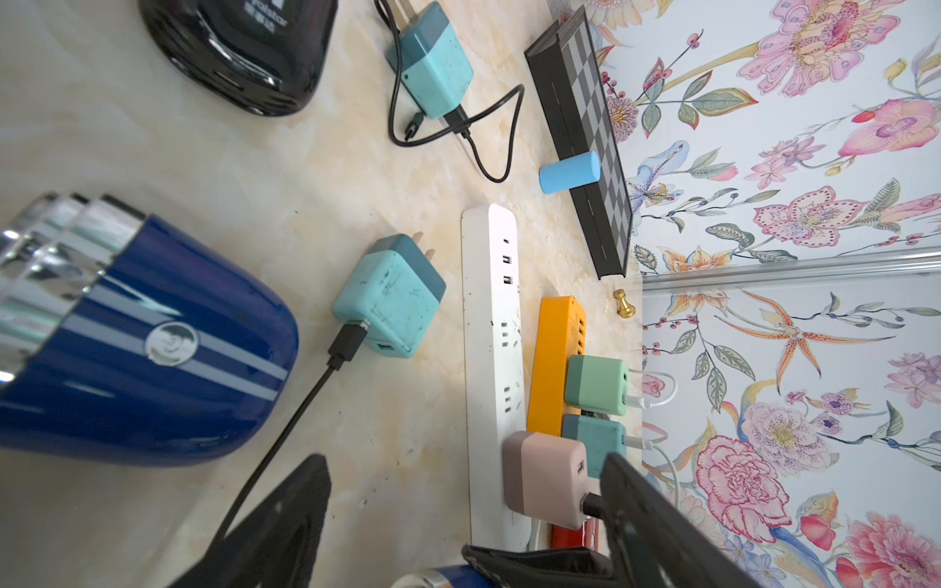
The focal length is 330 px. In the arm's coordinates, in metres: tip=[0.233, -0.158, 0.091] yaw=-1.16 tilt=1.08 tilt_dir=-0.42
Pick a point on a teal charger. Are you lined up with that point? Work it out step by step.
Teal charger: pixel (387, 298)
Going straight down, the gripper lands at: (313, 431)
Gap right in the image ≈ 0.016 m
Gap up in the image ≈ 0.054 m
Image right, in the arm's axes = (cos(yaw), sin(yaw)) = (cos(-1.16), sin(-1.16)) = (0.399, -0.917)
Image up, in the arm's axes = (-sin(yaw), cos(yaw)) = (0.917, 0.399)
Move = gap right * image right + gap up * image up = 0.016 * (0.399, -0.917) + 0.054 * (0.917, 0.399) = (0.056, 0.007) m
New position = tip + move = (0.233, -0.158) + (0.056, 0.007) = (0.289, -0.151) m
Length of the move = sqrt(0.056^2 + 0.007^2) = 0.056 m
Lined up (within 0.02 m)? 0.056 >= 0.02, so no
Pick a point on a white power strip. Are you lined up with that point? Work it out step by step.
White power strip: pixel (491, 315)
Going straight down, the gripper lands at: (313, 431)
Gap right in the image ≈ 0.106 m
Gap up in the image ≈ 0.053 m
Image right, in the arm's axes = (cos(yaw), sin(yaw)) = (cos(-1.16), sin(-1.16)) = (0.399, -0.917)
Image up, in the arm's axes = (-sin(yaw), cos(yaw)) = (0.917, 0.399)
Move = gap right * image right + gap up * image up = 0.106 * (0.399, -0.917) + 0.053 * (0.917, 0.399) = (0.091, -0.076) m
New position = tip + move = (0.233, -0.158) + (0.091, -0.076) = (0.324, -0.234) m
Length of the move = sqrt(0.091^2 + (-0.076)^2) = 0.119 m
Lined up (within 0.02 m)? 0.119 >= 0.02, so no
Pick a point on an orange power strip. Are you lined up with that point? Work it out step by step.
Orange power strip: pixel (557, 346)
Going straight down, the gripper lands at: (313, 431)
Gap right in the image ≈ 0.222 m
Gap up in the image ≈ 0.033 m
Image right, in the arm's axes = (cos(yaw), sin(yaw)) = (cos(-1.16), sin(-1.16)) = (0.399, -0.917)
Image up, in the arm's axes = (-sin(yaw), cos(yaw)) = (0.917, 0.399)
Move = gap right * image right + gap up * image up = 0.222 * (0.399, -0.917) + 0.033 * (0.917, 0.399) = (0.119, -0.190) m
New position = tip + move = (0.233, -0.158) + (0.119, -0.190) = (0.352, -0.348) m
Length of the move = sqrt(0.119^2 + (-0.190)^2) = 0.224 m
Lined up (within 0.02 m)? 0.224 >= 0.02, so no
